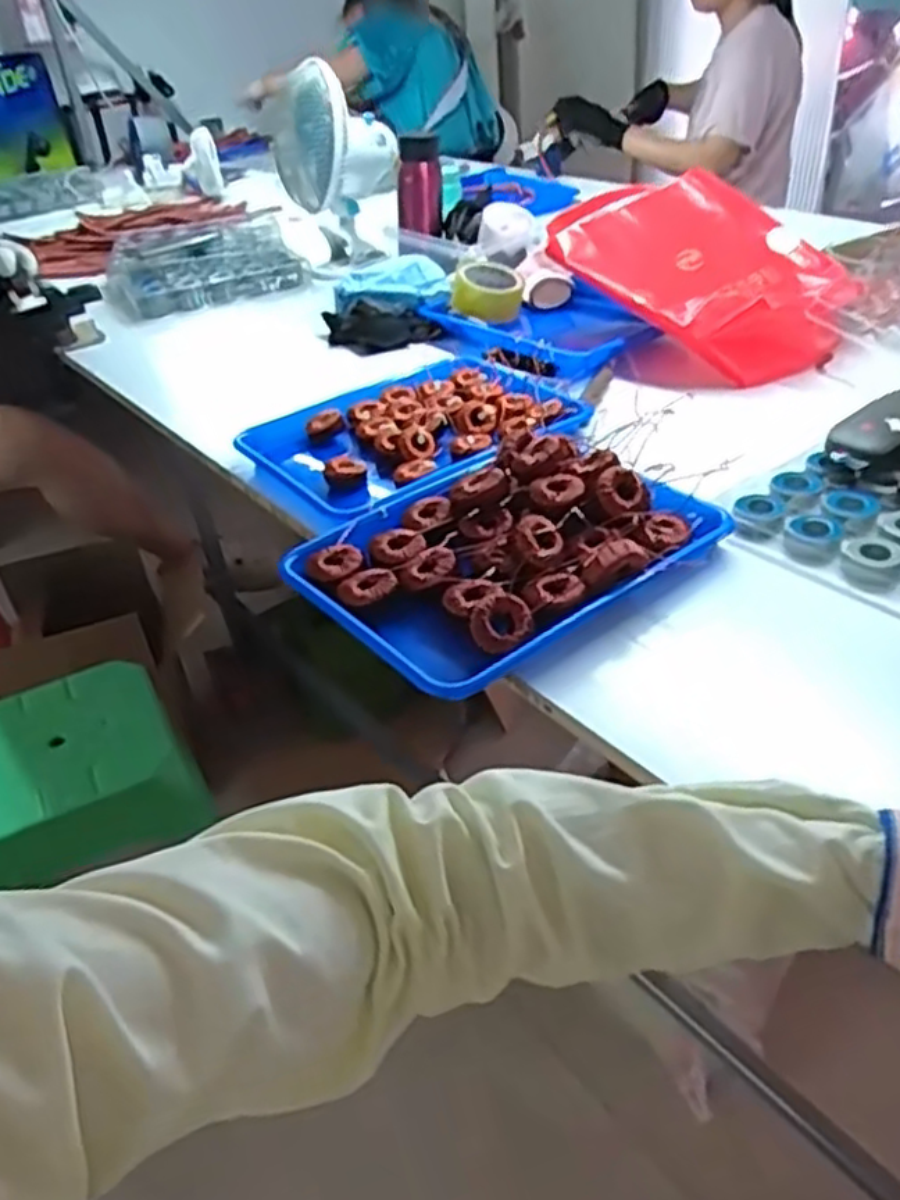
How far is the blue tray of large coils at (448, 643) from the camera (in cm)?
77.4
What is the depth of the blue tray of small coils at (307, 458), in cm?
100.3
